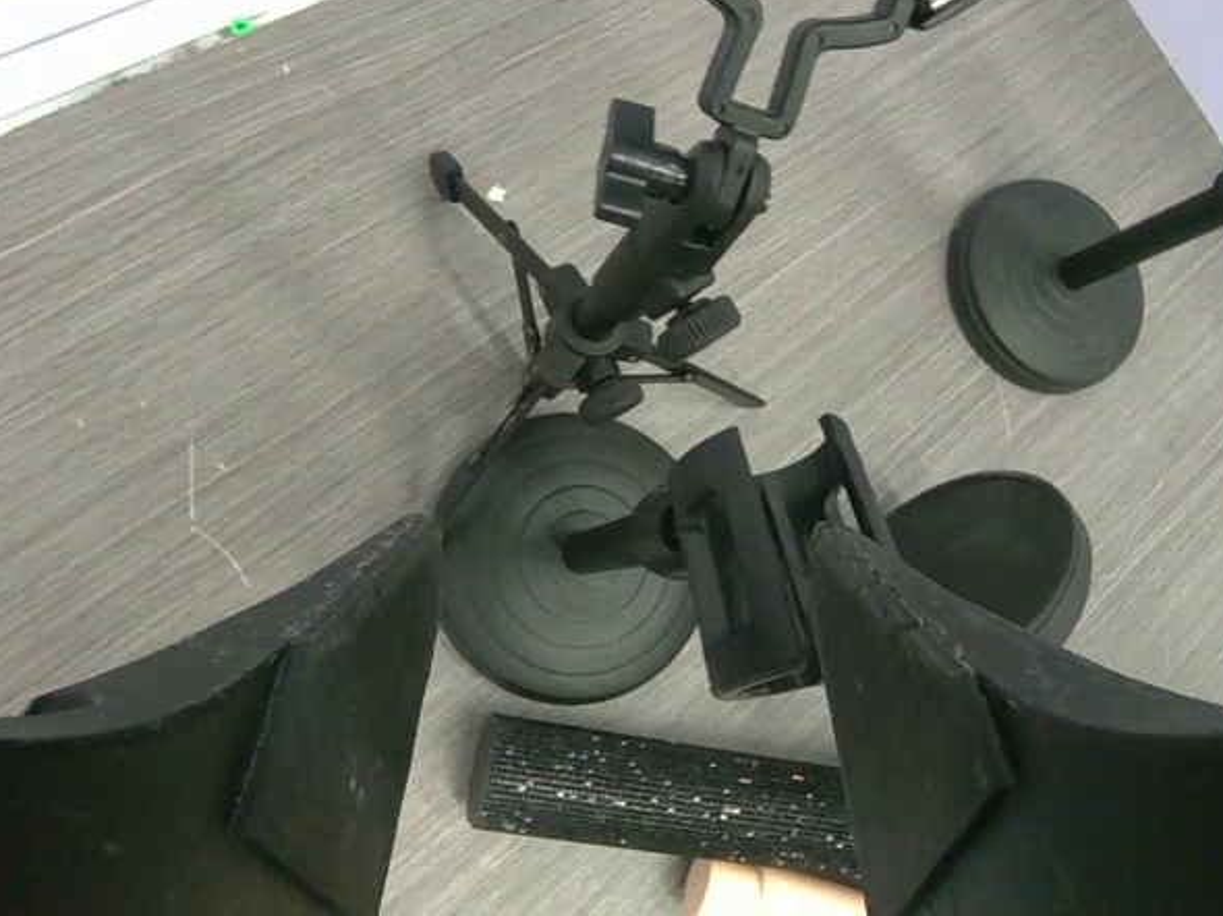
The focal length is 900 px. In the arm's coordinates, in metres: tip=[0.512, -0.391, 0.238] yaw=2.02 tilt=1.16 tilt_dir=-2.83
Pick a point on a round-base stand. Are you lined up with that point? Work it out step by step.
Round-base stand: at (1049, 334)
Going straight down, the gripper lands at: (474, 603)
Offset right in the image ≈ 0.265 m
Offset up in the image ≈ 0.129 m
Image right, in the arm's axes = (cos(yaw), sin(yaw)) = (cos(2.02), sin(2.02)) = (-0.434, 0.901)
Image up, in the arm's axes = (-sin(yaw), cos(yaw)) = (-0.901, -0.434)
Move = offset right * image right + offset up * image up = 0.265 * (-0.434, 0.901) + 0.129 * (-0.901, -0.434) = (-0.231, 0.183) m
New position = tip + move = (0.512, -0.391) + (-0.231, 0.183) = (0.281, -0.208) m
Length of the move = sqrt((-0.231)^2 + 0.183^2) = 0.295 m
Lined up (within 0.02 m)? 0.295 >= 0.02, so no
